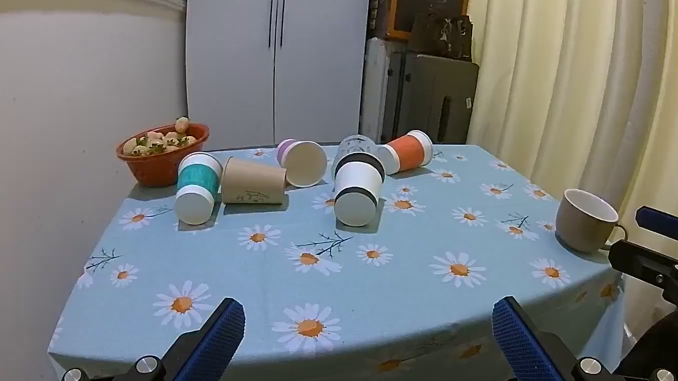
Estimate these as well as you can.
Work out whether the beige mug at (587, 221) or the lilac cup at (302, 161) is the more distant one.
The lilac cup.
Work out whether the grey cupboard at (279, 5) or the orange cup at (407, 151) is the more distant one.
The grey cupboard.
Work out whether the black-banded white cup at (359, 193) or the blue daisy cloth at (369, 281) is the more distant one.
The black-banded white cup.
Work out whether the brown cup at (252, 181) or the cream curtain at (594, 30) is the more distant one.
The cream curtain.
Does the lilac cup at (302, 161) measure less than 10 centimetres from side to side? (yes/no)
Yes.
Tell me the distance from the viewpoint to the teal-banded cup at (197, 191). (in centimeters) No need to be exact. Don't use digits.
Thirty-five centimetres.
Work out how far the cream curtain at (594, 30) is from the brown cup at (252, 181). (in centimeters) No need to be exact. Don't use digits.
One hundred fifteen centimetres.
